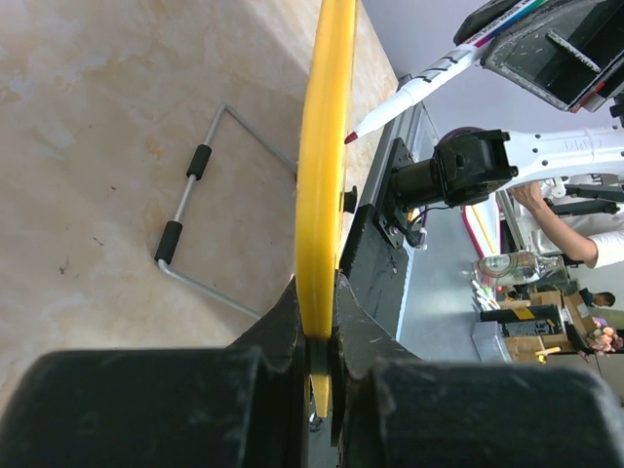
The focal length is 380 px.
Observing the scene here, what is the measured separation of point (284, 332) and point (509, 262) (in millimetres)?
785

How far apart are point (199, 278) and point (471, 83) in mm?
693

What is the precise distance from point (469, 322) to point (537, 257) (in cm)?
18.0

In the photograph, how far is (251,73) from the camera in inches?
13.48

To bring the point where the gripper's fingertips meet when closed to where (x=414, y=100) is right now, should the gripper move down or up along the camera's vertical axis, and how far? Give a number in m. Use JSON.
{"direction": "up", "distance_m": 0.079}

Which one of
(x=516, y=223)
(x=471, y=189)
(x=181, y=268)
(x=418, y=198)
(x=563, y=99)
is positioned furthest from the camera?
(x=516, y=223)

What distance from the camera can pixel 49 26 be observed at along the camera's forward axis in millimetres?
206

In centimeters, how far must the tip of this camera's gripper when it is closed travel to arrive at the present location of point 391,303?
34.4

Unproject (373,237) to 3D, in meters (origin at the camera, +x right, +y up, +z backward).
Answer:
(0.071, -0.003, -0.473)

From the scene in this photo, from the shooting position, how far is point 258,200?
12.55 inches

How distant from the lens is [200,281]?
0.838 ft

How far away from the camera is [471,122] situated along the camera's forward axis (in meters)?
0.805

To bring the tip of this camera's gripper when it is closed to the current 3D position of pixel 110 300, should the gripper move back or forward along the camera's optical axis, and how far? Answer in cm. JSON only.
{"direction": "forward", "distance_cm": 5.6}

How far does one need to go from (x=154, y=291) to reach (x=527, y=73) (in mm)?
232

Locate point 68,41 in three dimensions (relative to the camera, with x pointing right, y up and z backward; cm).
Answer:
(-14.0, 10.9, -21.3)

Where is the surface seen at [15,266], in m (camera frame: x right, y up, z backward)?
(-0.139, -0.015, -0.173)

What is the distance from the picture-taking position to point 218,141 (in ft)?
0.965

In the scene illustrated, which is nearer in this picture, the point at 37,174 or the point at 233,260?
the point at 37,174

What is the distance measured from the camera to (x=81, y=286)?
195 mm

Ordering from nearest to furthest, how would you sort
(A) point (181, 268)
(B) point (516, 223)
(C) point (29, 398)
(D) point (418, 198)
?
(C) point (29, 398) → (A) point (181, 268) → (D) point (418, 198) → (B) point (516, 223)

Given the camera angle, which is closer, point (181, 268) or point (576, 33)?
point (576, 33)

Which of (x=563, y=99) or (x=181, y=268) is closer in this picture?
(x=563, y=99)

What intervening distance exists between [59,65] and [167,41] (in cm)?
8.5

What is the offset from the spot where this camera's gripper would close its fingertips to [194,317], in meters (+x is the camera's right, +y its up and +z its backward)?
(-0.080, -0.034, -0.097)

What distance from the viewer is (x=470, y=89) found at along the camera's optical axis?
0.746 metres

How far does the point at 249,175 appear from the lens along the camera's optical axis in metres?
0.314

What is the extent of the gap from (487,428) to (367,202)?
18.35 inches
